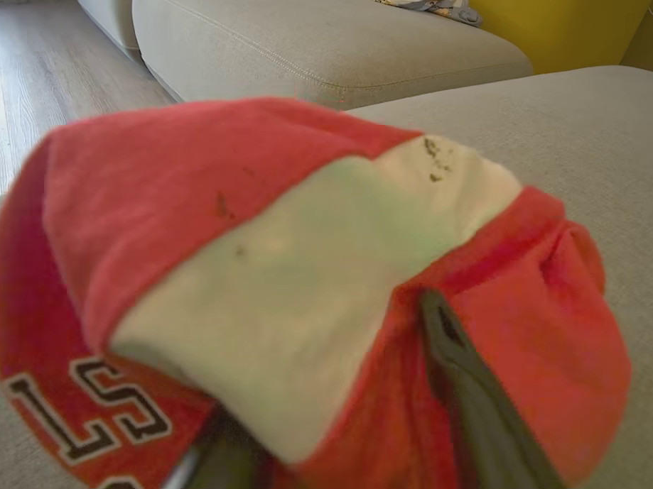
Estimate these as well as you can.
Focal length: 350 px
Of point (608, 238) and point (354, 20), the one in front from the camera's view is point (608, 238).
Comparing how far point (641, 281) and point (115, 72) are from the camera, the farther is point (115, 72).
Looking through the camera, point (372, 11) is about 0.678 m away.
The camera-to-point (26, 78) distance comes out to 1.372 m.
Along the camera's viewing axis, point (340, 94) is 0.469 m out.
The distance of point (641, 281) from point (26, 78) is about 1.873 m.
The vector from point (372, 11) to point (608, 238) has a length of 0.671 m.
